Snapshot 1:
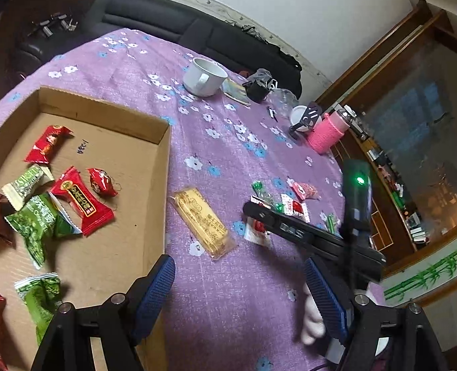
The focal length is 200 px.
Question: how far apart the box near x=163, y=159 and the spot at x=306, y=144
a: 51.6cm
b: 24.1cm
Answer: a

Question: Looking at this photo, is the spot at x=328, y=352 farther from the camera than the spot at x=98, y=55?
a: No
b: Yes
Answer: a

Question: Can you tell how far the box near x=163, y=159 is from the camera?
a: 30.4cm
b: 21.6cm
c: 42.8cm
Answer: b

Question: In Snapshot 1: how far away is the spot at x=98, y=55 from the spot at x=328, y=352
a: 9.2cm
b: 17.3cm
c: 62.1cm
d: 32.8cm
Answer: c

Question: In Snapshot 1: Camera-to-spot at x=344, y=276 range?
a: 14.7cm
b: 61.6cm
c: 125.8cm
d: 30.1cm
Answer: a

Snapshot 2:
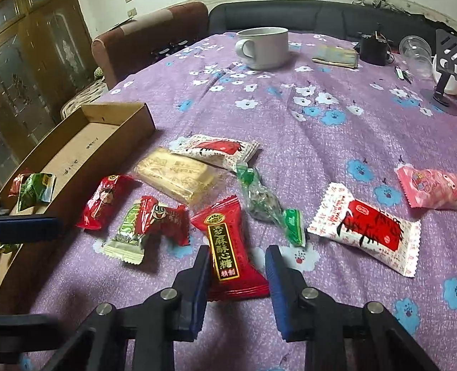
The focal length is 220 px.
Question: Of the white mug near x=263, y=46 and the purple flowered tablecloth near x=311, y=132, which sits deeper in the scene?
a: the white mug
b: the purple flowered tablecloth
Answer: a

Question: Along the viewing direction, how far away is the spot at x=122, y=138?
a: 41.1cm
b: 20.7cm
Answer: b

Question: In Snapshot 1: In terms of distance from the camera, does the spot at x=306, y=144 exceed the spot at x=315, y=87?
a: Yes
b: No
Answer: b

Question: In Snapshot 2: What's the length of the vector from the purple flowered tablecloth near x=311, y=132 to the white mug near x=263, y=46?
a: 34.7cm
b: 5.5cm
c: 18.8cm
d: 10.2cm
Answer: c

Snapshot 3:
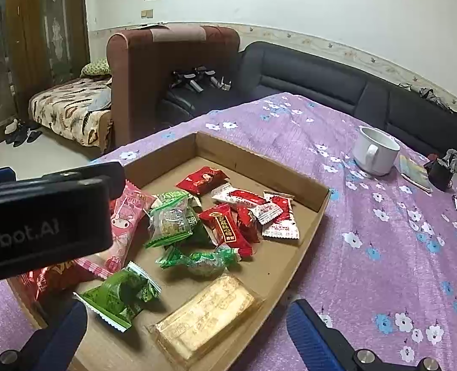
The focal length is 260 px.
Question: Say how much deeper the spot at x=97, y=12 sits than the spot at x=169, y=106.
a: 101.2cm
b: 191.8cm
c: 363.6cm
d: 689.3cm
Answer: a

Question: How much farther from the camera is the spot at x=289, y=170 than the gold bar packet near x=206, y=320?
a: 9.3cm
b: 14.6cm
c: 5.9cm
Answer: b

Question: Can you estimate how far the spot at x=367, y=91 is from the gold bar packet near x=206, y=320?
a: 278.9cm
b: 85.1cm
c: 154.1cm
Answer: c

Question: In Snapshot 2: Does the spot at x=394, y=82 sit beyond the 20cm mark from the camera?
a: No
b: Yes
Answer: b

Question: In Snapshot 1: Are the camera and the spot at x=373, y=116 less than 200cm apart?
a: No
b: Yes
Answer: b

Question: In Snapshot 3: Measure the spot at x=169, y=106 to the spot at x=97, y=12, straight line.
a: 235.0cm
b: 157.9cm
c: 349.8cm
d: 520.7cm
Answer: a

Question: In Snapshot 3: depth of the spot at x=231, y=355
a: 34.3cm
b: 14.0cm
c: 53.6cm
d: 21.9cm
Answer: b

